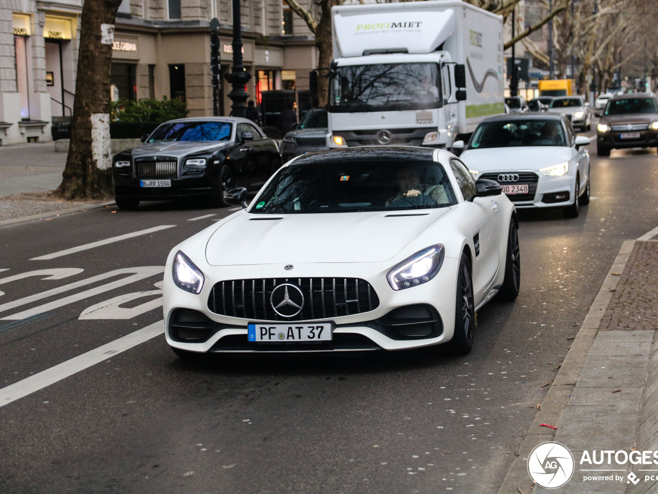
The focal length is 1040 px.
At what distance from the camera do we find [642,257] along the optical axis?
1019cm

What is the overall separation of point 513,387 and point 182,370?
2066 mm

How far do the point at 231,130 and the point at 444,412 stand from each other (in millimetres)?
13967

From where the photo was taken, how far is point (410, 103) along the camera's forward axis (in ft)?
64.5

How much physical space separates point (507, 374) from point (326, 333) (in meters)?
1.13

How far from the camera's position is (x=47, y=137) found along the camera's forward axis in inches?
1501

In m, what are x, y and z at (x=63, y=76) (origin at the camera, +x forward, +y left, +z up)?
(39.71, 10.06, 6.46)

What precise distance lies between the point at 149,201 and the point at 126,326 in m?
12.0

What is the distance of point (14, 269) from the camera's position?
11.2 meters

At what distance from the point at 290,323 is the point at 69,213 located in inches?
486

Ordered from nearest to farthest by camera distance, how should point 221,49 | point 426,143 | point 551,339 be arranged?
point 551,339
point 426,143
point 221,49

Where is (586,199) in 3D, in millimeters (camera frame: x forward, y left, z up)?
(16561, -4095, 755)

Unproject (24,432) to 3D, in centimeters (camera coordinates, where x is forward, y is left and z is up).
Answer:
(529, 154, -94)

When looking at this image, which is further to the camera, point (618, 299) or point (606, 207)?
point (606, 207)

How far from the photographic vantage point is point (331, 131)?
20328 mm

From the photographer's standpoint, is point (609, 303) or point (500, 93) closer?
point (609, 303)

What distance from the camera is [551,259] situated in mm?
10903

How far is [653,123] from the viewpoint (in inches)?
1165

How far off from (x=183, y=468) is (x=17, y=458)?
0.81 meters

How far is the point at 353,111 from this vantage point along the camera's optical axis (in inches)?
787

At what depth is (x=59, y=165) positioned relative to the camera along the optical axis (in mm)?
27073

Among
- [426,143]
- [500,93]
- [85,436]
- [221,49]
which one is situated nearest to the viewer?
[85,436]

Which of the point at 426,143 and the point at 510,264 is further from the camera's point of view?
the point at 426,143
